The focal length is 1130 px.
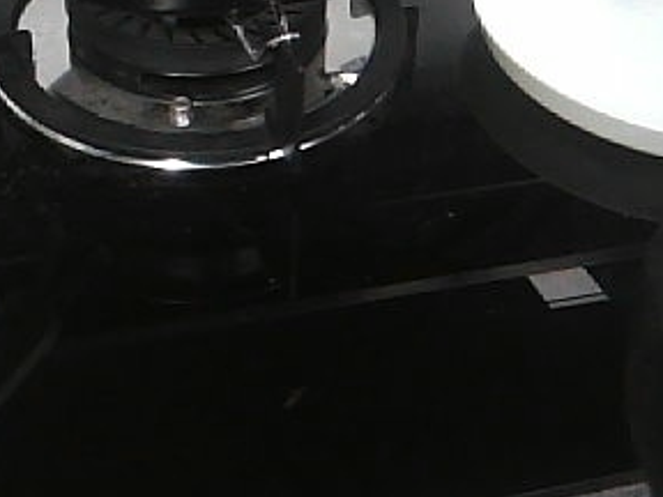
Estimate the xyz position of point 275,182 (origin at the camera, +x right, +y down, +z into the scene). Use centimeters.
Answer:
(-2.1, -2.4, 42.4)

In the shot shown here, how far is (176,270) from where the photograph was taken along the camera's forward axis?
0.392 meters

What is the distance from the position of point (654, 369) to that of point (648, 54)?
400 millimetres

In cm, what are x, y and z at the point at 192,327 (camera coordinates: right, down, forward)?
(-4.5, 2.5, 37.5)

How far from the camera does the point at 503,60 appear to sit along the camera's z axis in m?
0.458

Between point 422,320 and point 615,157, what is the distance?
11.6 centimetres

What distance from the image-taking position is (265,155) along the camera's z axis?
0.425 m

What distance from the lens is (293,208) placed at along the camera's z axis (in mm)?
415

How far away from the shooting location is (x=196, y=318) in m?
0.378

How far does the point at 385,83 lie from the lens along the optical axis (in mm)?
457

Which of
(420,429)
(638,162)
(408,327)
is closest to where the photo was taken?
(420,429)

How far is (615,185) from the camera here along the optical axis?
0.430 m

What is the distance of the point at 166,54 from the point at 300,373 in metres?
0.139

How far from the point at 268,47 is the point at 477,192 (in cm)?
9.6

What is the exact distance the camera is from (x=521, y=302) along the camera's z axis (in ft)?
1.274

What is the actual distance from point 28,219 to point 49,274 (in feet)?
0.094

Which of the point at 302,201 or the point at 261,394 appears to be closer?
the point at 261,394

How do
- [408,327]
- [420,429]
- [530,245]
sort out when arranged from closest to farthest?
[420,429], [408,327], [530,245]

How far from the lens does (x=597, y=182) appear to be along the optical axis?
16.96 inches

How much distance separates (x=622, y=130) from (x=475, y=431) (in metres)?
0.141

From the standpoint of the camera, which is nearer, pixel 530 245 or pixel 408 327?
pixel 408 327

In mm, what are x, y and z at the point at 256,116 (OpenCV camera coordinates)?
(-29, -51, 436)
